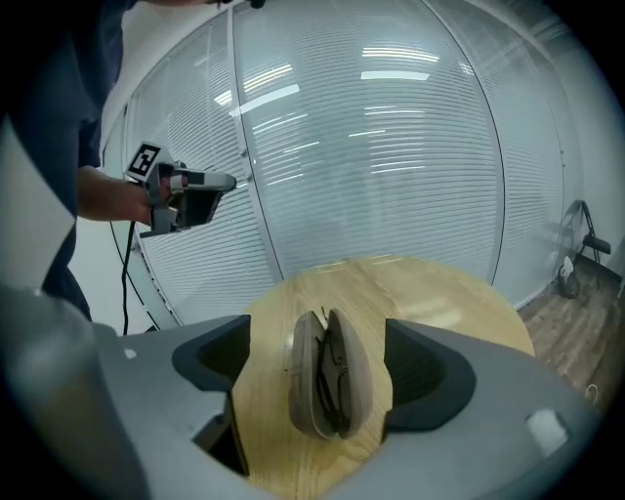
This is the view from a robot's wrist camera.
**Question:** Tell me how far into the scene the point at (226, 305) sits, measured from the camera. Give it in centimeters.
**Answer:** The scene depth at the point at (226, 305) is 69.6cm.

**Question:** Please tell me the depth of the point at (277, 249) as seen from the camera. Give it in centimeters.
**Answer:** The camera sees the point at (277, 249) at a depth of 57.3cm.

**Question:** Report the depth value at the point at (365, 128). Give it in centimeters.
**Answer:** Along the camera's viewing axis, the point at (365, 128) is 40.3cm out.

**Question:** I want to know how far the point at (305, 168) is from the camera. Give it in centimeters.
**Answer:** The distance between the lens and the point at (305, 168) is 47.1cm.

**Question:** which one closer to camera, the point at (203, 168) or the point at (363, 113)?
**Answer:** Comparing the point at (203, 168) with the point at (363, 113), the nearer to the camera is the point at (363, 113).

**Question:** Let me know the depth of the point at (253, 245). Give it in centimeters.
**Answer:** Seen from the camera, the point at (253, 245) lies at a depth of 58.0cm.

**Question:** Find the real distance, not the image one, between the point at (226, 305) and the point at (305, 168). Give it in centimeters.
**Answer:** Straight-line distance, the point at (226, 305) to the point at (305, 168): 76.3cm.

